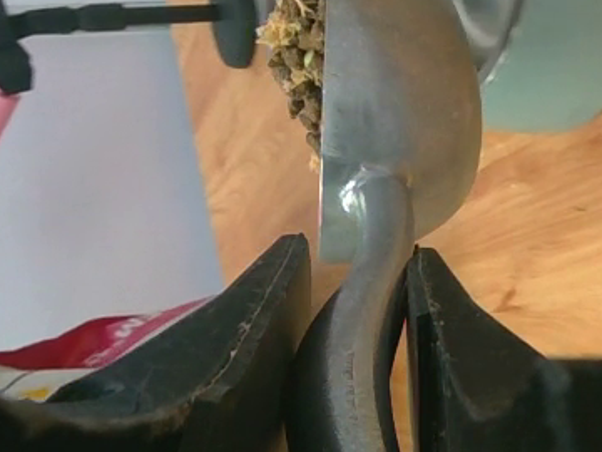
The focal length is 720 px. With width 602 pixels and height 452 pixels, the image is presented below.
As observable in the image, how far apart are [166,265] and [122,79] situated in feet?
0.860

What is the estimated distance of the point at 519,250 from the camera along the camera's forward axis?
0.350 m

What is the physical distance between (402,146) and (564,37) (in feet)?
0.403

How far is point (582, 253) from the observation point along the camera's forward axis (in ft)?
1.006

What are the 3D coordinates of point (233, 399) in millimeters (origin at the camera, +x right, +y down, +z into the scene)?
(-7, 19, 82)

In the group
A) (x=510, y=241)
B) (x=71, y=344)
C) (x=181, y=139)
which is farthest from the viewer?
(x=181, y=139)

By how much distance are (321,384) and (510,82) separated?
0.191 m

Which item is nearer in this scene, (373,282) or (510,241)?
(373,282)

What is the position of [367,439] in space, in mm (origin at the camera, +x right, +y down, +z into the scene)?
(9, 29, 100)

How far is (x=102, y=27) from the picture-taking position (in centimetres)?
65.3

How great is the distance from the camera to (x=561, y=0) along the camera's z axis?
23.9cm

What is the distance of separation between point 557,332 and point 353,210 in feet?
0.706

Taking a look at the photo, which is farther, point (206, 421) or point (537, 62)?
point (537, 62)

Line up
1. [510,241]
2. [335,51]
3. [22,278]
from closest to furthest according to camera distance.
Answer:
[335,51], [510,241], [22,278]

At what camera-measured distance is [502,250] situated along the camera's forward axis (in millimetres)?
362

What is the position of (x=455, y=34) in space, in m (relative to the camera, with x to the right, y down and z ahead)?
(0.039, -0.048, 0.175)

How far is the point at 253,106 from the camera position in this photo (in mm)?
711

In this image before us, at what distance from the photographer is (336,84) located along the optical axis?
0.157 meters

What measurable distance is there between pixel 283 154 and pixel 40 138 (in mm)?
445

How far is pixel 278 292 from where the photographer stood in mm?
116

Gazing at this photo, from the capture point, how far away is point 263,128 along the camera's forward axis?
0.691 metres

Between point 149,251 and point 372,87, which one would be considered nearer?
point 372,87

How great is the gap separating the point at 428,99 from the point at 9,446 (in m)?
0.135
